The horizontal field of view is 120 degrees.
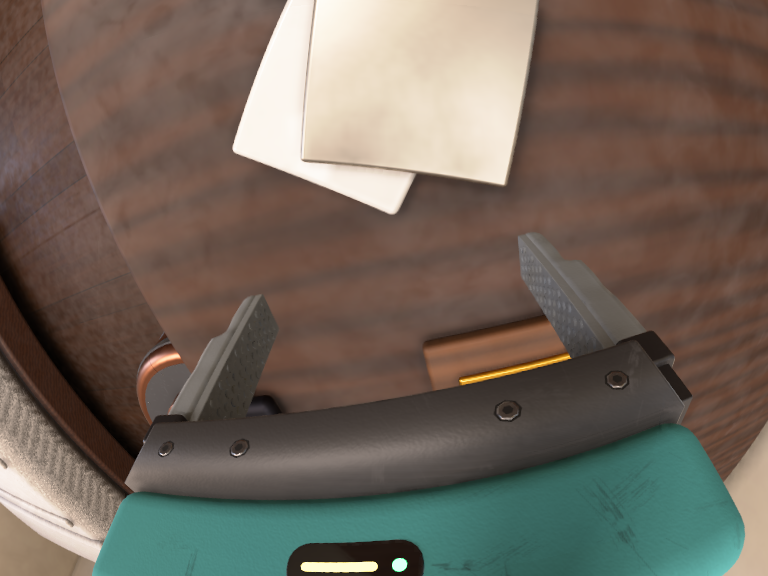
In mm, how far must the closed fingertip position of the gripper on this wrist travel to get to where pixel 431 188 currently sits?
73

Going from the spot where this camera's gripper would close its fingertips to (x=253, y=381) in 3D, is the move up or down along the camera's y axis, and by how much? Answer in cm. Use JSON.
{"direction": "down", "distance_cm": 3.7}

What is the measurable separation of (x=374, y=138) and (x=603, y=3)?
158 mm

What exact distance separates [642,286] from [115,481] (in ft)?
7.37

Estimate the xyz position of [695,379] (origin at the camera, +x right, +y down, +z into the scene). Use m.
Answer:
(0.330, 0.097, 0.279)

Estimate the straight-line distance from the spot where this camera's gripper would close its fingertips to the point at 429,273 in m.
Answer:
0.07

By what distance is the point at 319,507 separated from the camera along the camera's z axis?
0.05 m

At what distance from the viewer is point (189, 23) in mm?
145

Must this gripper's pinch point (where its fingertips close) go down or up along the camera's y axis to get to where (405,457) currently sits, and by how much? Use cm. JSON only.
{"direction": "down", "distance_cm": 2.8}

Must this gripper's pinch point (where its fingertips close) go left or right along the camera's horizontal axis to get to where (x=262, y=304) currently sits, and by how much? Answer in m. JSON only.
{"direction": "left", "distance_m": 0.055}

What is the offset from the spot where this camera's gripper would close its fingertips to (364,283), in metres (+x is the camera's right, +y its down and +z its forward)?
(-0.015, -0.002, 0.075)

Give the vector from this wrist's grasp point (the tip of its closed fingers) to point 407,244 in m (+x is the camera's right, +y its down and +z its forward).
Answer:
(0.011, -0.024, 0.061)

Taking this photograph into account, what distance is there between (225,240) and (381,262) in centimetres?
9.9

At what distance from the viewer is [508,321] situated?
0.24m

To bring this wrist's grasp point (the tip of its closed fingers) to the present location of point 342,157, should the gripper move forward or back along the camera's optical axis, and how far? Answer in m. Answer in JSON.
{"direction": "forward", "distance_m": 0.022}

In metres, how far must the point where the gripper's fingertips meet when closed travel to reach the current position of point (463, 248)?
0.08

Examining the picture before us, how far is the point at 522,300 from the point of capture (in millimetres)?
232

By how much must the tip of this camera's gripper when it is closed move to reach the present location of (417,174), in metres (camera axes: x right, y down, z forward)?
(0.015, -0.061, 0.040)

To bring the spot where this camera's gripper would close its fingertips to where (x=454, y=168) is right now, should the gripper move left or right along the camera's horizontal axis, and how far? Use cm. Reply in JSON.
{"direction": "right", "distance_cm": 3.3}

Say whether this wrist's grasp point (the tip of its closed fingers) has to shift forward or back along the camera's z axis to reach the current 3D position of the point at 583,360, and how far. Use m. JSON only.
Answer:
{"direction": "back", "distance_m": 0.093}
